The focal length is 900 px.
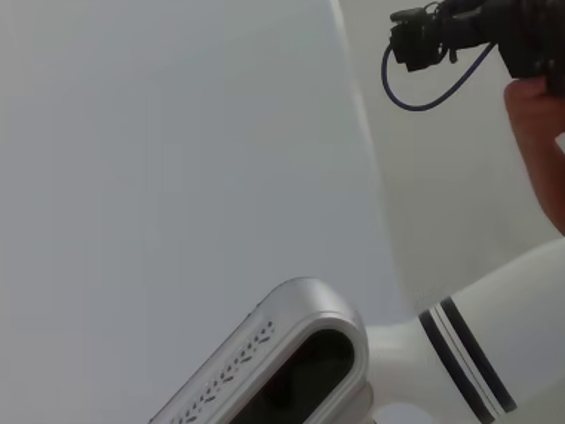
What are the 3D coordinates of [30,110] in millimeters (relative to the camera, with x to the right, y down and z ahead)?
(-229, -93, 829)

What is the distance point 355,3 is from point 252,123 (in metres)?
1.030

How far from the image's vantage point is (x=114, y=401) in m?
0.765

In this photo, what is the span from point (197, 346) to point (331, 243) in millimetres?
140

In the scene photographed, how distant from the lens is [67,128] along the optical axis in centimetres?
81.9

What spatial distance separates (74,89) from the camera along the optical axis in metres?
0.824

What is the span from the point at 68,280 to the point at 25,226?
0.066m

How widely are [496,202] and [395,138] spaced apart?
0.717 ft

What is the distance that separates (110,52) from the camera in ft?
2.701

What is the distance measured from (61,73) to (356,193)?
11.63 inches

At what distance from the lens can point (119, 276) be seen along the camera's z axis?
78.5 cm

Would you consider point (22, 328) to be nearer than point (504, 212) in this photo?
Yes

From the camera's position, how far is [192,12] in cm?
81.4

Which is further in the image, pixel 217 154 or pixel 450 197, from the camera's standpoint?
pixel 450 197

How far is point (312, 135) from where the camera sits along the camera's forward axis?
30.48 inches

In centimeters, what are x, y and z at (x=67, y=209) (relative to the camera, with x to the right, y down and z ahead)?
(-18.9, -0.2, 80.5)

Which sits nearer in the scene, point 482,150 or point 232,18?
point 232,18

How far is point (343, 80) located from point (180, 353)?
0.270 m

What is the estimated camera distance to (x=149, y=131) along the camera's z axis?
803mm

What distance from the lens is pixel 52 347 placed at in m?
0.784

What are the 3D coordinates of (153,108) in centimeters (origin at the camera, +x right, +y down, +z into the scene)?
(-11.5, -9.2, 80.6)
